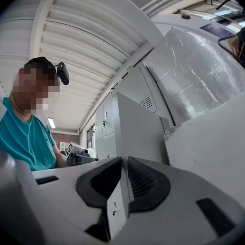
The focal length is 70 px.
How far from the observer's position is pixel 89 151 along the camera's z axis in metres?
1.77

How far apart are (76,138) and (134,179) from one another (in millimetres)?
5565

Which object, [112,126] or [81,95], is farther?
[81,95]

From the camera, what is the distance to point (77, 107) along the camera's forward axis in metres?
2.56

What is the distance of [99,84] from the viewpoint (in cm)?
178.6

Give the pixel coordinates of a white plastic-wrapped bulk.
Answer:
[204, 62]

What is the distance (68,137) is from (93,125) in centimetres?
232.3

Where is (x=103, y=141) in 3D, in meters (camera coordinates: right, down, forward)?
(-0.196, 0.201, 0.725)

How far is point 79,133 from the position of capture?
15.308 ft

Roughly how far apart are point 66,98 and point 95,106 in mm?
1045

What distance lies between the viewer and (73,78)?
4.742 ft

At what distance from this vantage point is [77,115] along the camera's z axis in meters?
3.05

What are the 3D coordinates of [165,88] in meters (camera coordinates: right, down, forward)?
(0.229, -0.182, 0.326)

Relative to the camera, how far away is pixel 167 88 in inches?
12.62

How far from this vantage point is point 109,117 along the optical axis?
694mm

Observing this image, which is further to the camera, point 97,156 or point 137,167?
point 97,156

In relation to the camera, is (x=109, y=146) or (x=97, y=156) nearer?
(x=109, y=146)

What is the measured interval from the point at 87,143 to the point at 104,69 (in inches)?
156.58
